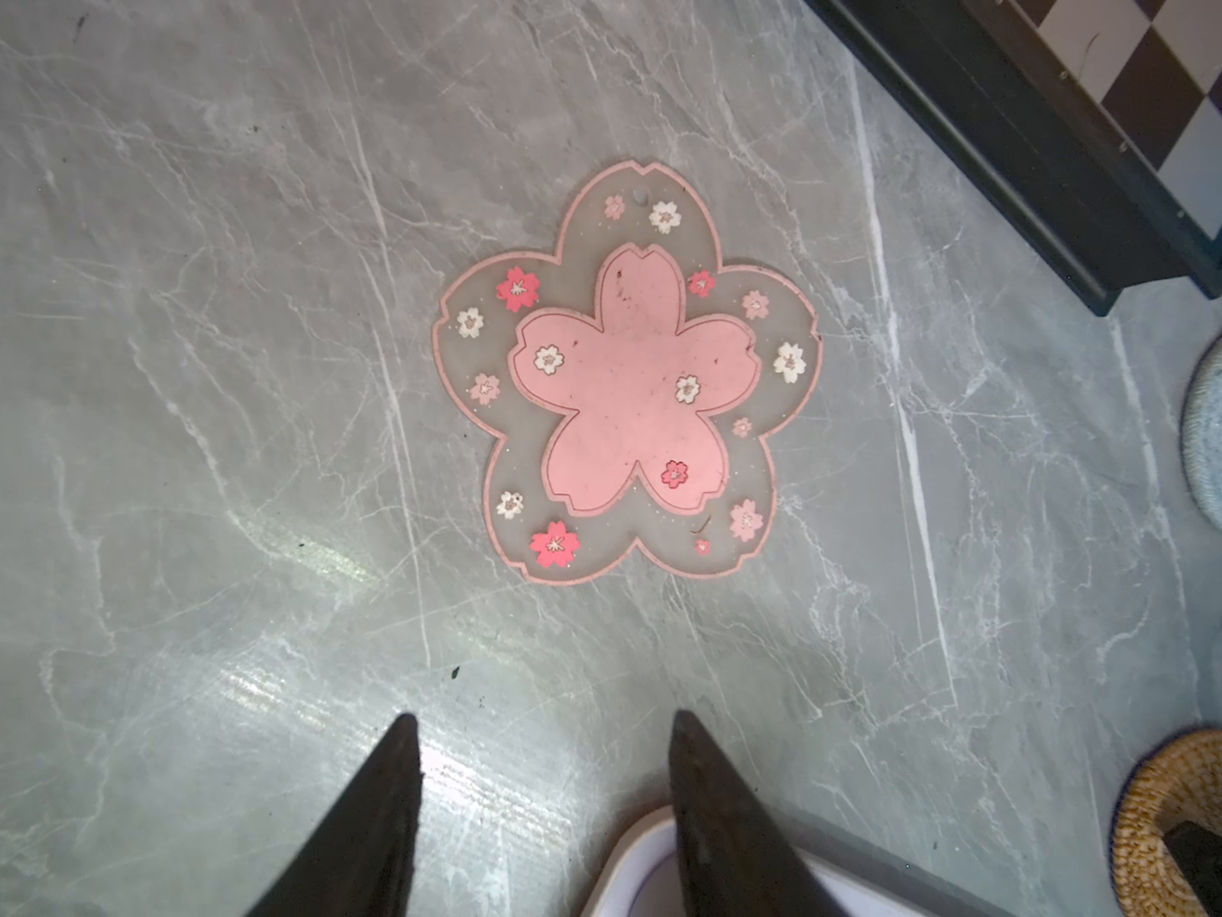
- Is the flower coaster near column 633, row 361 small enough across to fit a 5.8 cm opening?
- no
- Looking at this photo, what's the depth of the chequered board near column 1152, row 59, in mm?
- 189 mm
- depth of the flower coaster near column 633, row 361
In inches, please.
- 7.9 in
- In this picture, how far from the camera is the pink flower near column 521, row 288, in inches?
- 7.5 in
